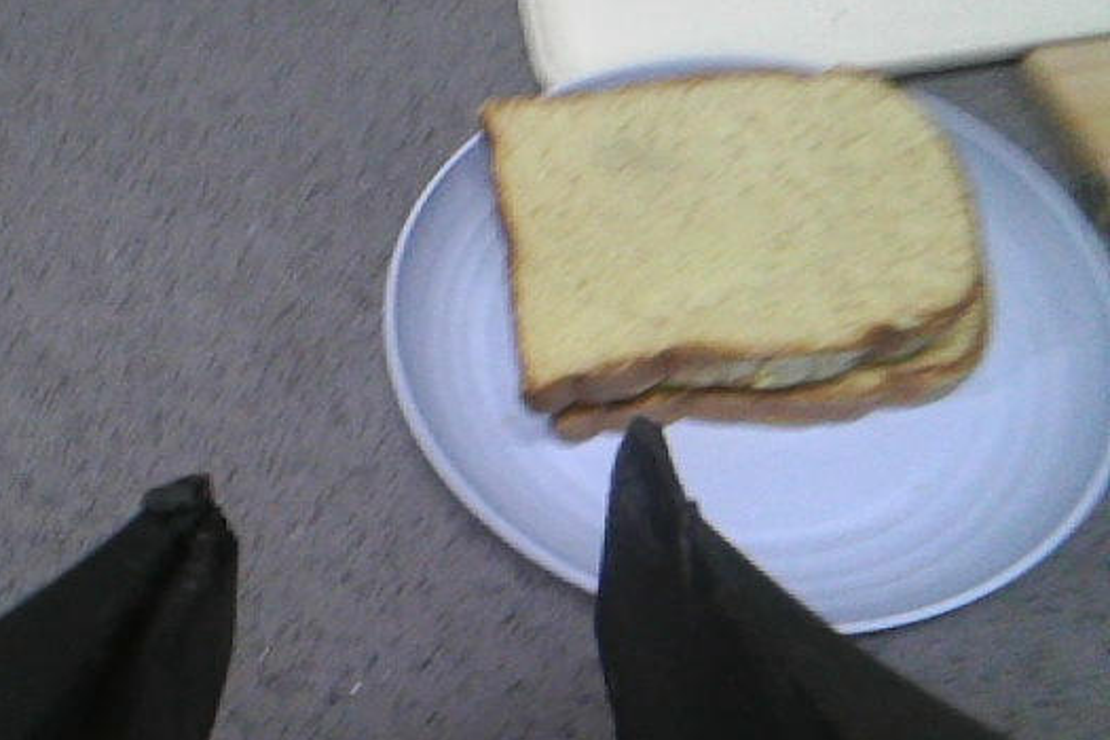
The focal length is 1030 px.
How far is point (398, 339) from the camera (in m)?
0.34
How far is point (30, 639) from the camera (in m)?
0.08
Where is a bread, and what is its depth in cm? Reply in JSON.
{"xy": [741, 229], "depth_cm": 31.3}
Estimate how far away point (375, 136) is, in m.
0.44
